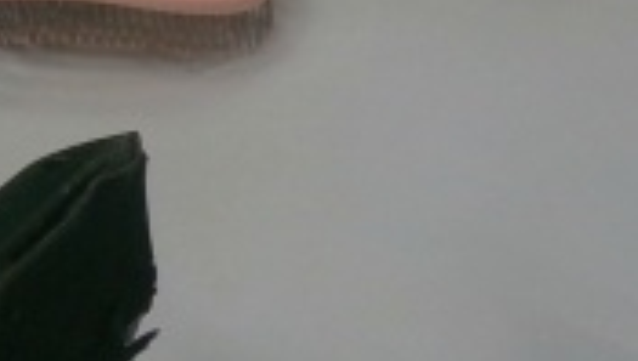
Input: Relative to the camera, is the point at (559, 100) farther off than the point at (439, 297)? Return a boolean.
Output: true
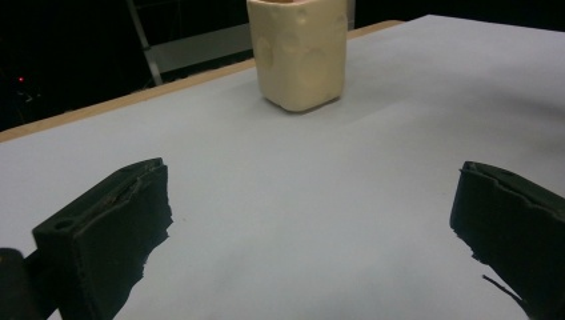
Input: Relative to the camera, is the point at (204, 203) farther off than the point at (109, 118)? Return a boolean.
Output: false
